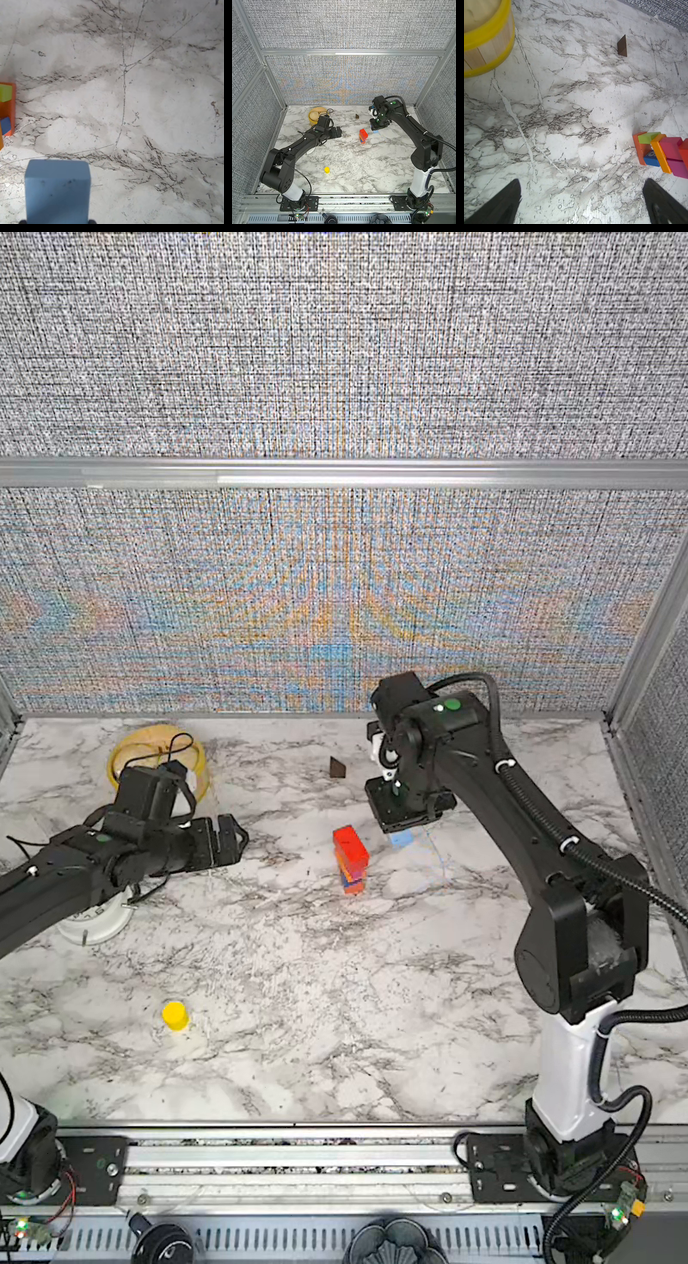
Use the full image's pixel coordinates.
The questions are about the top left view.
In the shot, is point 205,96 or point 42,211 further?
point 205,96

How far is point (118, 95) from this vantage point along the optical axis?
23.8 centimetres

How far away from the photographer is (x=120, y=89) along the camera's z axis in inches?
9.35

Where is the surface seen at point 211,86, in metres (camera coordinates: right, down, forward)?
(0.109, -0.026, 0.260)

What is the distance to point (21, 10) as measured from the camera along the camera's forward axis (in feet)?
0.656

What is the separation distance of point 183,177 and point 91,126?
0.135 m

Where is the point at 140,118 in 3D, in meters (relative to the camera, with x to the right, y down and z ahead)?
(0.031, 0.008, 0.248)

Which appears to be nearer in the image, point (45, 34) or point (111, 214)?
point (45, 34)

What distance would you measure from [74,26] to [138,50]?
3.07 inches

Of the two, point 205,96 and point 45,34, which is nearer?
point 45,34

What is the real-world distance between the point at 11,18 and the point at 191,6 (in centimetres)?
19.9

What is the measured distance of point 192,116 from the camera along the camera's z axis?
26.1 cm

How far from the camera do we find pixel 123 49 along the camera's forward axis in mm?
232

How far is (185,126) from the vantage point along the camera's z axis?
261mm

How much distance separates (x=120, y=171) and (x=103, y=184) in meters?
0.028

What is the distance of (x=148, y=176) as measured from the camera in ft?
0.856

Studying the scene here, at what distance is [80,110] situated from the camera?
0.754 feet

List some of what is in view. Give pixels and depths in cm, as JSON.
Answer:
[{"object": "matte pale-blue rectangular block", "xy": [57, 218], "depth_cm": 7.7}]
